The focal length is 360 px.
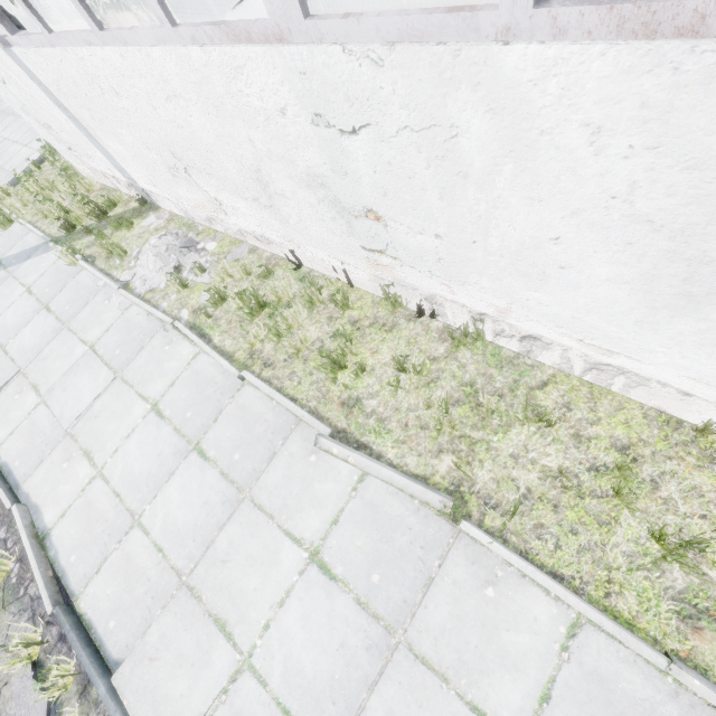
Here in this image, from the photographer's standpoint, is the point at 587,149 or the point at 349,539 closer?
the point at 587,149

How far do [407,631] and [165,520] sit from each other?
283 centimetres

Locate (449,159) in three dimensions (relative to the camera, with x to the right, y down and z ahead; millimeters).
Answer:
(578, -1258, 2268)

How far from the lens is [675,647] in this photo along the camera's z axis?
2.35 metres

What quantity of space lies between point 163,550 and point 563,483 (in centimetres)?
404

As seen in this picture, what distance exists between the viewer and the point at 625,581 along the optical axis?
2.71 meters

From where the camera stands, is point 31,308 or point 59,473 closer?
point 59,473

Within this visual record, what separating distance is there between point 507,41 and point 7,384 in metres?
8.09

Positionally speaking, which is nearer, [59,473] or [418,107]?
[418,107]

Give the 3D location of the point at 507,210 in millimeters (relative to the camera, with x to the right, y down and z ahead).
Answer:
(974, -959, 2334)

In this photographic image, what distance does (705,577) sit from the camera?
2.59m

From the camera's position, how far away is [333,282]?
4922 millimetres

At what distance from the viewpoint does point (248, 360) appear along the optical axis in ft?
15.5

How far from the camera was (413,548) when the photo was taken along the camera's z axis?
3203mm

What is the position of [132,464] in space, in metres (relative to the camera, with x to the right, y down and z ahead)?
(-2.84, 1.34, 4.50)

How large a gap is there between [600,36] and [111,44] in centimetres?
431

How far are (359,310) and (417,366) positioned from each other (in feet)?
4.15

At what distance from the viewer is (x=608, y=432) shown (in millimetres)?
3178

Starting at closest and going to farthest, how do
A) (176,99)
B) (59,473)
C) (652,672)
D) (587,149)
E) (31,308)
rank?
1. (587,149)
2. (652,672)
3. (176,99)
4. (59,473)
5. (31,308)

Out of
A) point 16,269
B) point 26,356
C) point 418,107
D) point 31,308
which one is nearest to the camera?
point 418,107

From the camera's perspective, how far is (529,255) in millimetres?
2541

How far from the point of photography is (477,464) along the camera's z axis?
11.0 feet

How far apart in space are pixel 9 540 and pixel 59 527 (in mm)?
788
